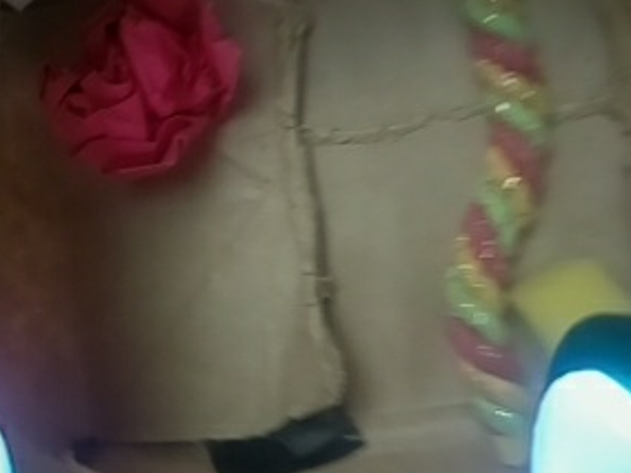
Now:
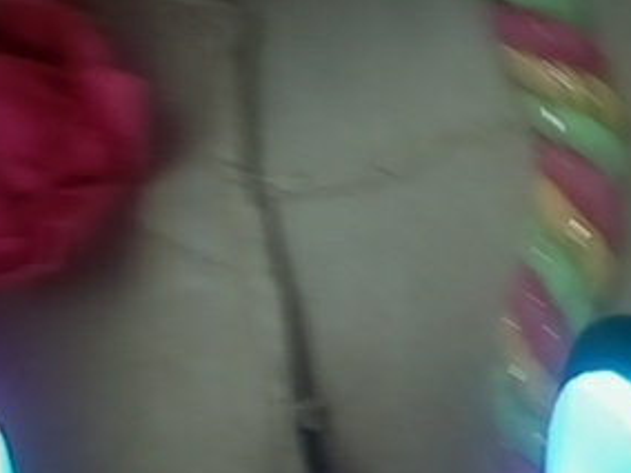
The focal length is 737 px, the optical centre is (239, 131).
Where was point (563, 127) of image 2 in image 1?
[508, 114]
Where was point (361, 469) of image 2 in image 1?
[352, 329]
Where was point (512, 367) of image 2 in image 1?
[461, 266]
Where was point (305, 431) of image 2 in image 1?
[322, 298]
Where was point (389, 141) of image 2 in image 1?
[394, 111]
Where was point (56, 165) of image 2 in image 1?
[182, 99]
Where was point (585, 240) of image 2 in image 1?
[516, 192]
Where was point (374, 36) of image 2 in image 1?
[391, 40]
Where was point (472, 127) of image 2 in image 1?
[449, 108]
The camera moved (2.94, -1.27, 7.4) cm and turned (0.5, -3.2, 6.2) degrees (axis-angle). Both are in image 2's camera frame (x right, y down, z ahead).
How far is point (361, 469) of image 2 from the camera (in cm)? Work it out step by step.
Same point in image 1: (352, 329)
Lens distortion: too large to triangulate
Estimated depth ≈ 15.5 cm
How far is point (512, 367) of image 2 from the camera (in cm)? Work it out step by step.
Same point in image 1: (461, 266)
Lens distortion: small
With the camera's turn undone = (461, 266) rotated by (-0.5, 3.2, -6.2) degrees = (521, 248)
Shift in y = 248 - 367 = -119 px
Pixels from centre = 248 - 131 = 117 px
Depth = (focal length × move down - pixels from centre × move ahead) / shift = (737 × (-1.27) - 117 × 7.4) / (-119) = (-935.99 - 865.8) / (-119) = -1801.79 / (-119) = 15.1 cm
